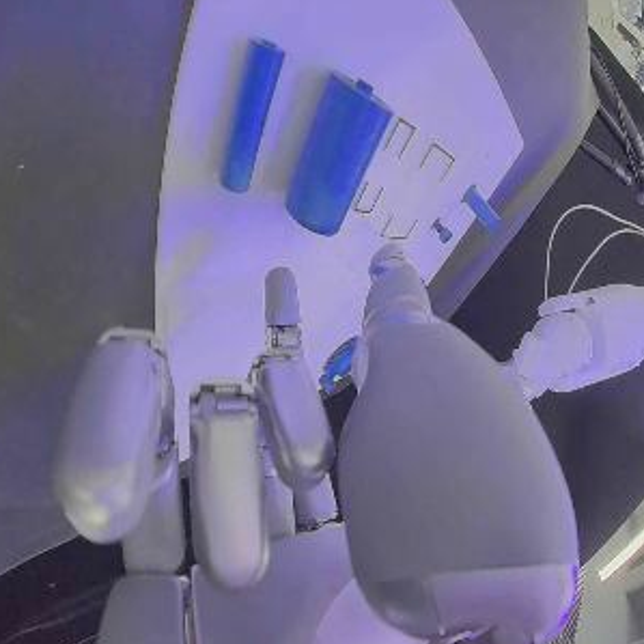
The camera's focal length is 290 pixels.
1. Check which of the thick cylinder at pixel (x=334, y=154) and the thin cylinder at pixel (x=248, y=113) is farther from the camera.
Looks like the thick cylinder.
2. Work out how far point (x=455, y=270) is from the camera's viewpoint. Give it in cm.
Its depth is about 48 centimetres.
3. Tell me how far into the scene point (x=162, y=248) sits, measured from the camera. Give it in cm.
Estimated at 13 centimetres.
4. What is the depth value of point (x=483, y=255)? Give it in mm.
It's 555 millimetres away.
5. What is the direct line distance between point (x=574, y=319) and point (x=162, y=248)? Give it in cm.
Just about 45 centimetres.
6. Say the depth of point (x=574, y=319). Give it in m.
Around 0.30 metres.
